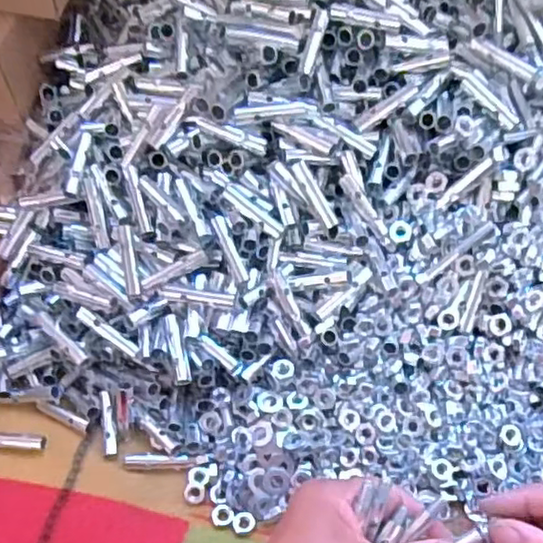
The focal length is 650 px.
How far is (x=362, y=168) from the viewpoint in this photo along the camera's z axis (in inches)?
16.94

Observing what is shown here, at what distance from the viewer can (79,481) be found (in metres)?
0.396

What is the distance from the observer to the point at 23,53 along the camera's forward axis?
0.502 m

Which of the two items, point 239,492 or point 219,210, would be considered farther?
point 219,210

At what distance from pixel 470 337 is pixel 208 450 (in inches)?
7.08

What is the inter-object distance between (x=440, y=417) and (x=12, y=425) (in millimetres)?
278

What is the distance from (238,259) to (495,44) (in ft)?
0.707

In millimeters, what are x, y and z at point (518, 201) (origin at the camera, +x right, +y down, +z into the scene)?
(152, -39, 405)

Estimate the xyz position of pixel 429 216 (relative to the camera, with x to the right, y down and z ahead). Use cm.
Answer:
(10.0, -3.0, 41.6)

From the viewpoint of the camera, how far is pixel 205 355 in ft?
1.313

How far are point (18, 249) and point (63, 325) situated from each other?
0.201 ft

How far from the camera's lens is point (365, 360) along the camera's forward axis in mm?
402

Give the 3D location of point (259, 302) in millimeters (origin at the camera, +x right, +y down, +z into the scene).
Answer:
(-7, 23, 412)

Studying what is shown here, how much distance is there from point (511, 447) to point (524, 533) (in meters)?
0.102

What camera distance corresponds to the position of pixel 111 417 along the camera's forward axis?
417mm

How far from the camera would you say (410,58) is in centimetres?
44.9

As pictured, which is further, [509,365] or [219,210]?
[219,210]

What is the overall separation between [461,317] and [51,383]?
0.271 metres

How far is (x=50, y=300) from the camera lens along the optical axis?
1.419 ft

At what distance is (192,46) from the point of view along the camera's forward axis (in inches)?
18.29
